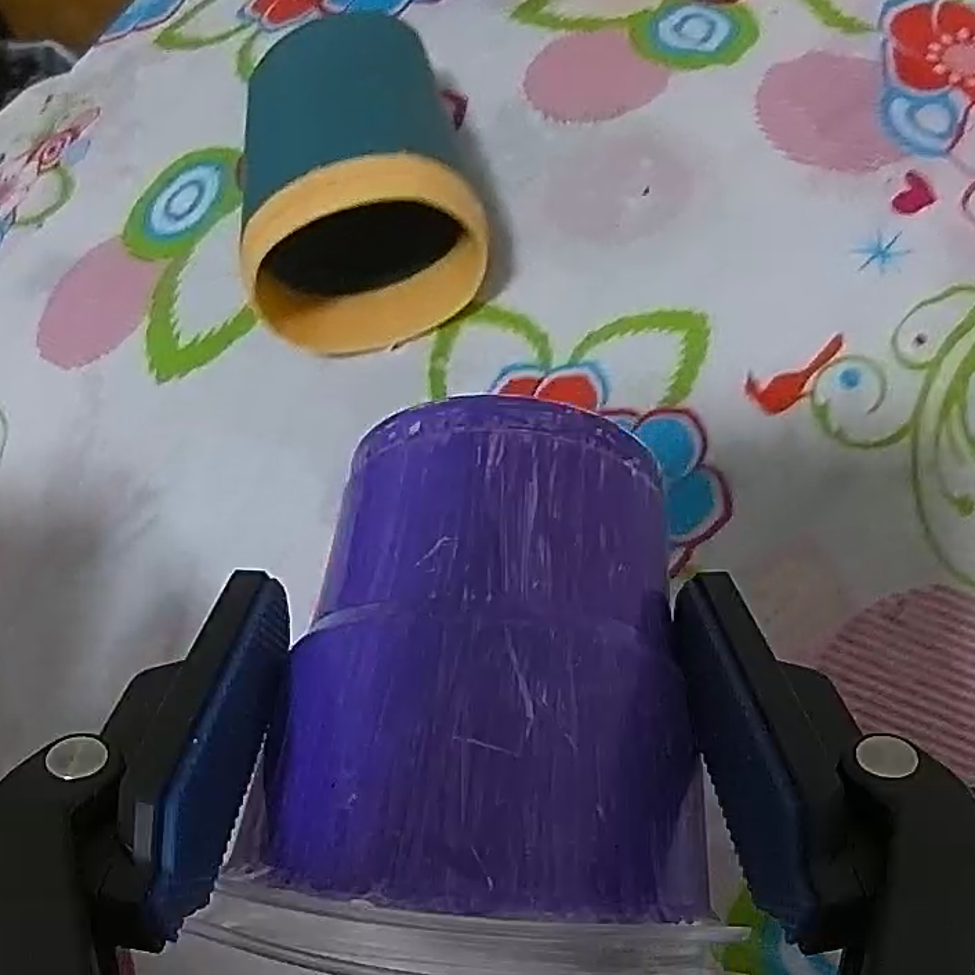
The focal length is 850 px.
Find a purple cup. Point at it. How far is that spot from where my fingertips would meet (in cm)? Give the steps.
Where the fingertips would meet: pixel (486, 610), depth: about 12.9 cm
Purple cup: pixel (482, 742), depth: about 8.2 cm
Forward = object depth - fingertip depth = 8.2 - 12.9 = -4.7 cm
Right of the fingertips: about -0.1 cm
Down from the fingertips: about 0.1 cm
Straight-line distance = sqrt(forward^2 + right^2 + down^2) = sqrt((-4.7)^2 + (-0.1)^2 + 0.1^2) = 4.7 cm
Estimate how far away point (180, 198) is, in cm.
31.1
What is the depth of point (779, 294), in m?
0.220
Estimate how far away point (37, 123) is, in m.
0.384
